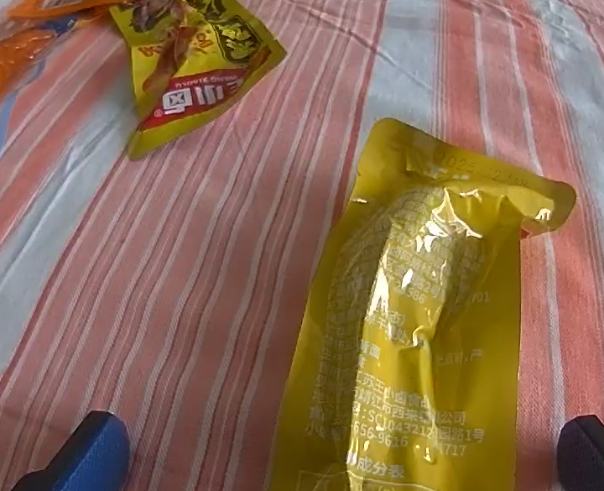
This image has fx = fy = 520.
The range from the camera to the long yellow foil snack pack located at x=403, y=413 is 9.6 centimeters.
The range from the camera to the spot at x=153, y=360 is 12.7 centimeters.
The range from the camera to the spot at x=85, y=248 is 15.4 centimeters.
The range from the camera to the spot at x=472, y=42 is 22.0 centimeters.
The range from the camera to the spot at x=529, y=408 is 11.2 centimeters.
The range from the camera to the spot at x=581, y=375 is 11.6 centimeters.
